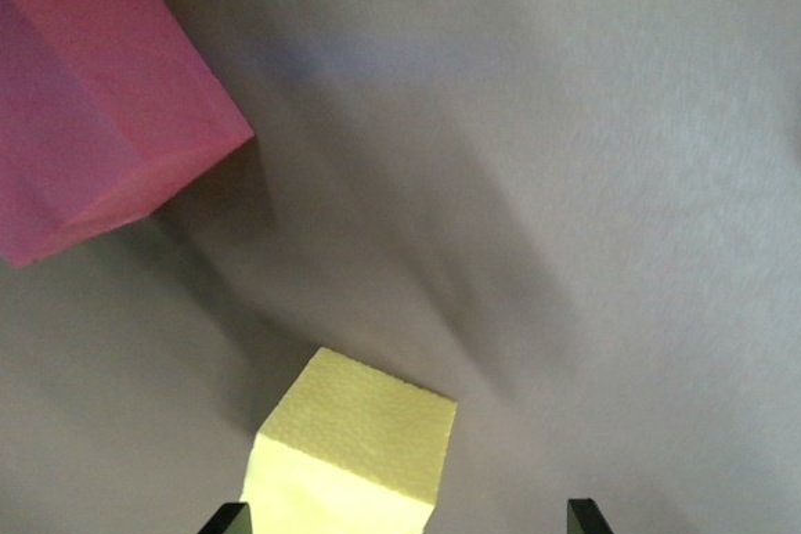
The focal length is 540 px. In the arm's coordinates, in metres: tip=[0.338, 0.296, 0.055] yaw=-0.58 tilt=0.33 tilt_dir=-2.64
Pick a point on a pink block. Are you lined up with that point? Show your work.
Pink block: at (115, 112)
Going straight down, the gripper lands at: (417, 484)
Gap right in the picture ≈ -0.070 m
Gap up in the picture ≈ 0.113 m
Picture right, in the arm's axes = (cos(yaw), sin(yaw)) = (cos(-0.58), sin(-0.58)) = (0.836, -0.548)
Picture up, in the arm's axes = (-sin(yaw), cos(yaw)) = (0.548, 0.836)
Move = gap right · picture right + gap up · picture up = -0.070 · (0.836, -0.548) + 0.113 · (0.548, 0.836) = (0.003, 0.133) m
Goal = tip + move = (0.338, 0.296) + (0.003, 0.133) = (0.341, 0.429) m
Length of the move = √(0.003² + 0.133²) = 0.133 m
Lined up (within 0.02 m)? 0.133 ≥ 0.02, so no
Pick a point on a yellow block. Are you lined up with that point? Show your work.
Yellow block: at (349, 451)
Going straight down, the gripper lands at: (417, 484)
Gap right in the picture ≈ -0.023 m
Gap up in the picture ≈ 0.009 m
Picture right, in the arm's axes = (cos(yaw), sin(yaw)) = (cos(-0.58), sin(-0.58)) = (0.836, -0.548)
Picture up, in the arm's axes = (-sin(yaw), cos(yaw)) = (0.548, 0.836)
Move = gap right · picture right + gap up · picture up = -0.023 · (0.836, -0.548) + 0.009 · (0.548, 0.836) = (-0.014, 0.020) m
Goal = tip + move = (0.338, 0.296) + (-0.014, 0.020) = (0.324, 0.316) m
Length of the move = √((-0.014)² + 0.020²) = 0.024 m
Lined up (within 0.02 m)? 0.024 ≥ 0.02, so no
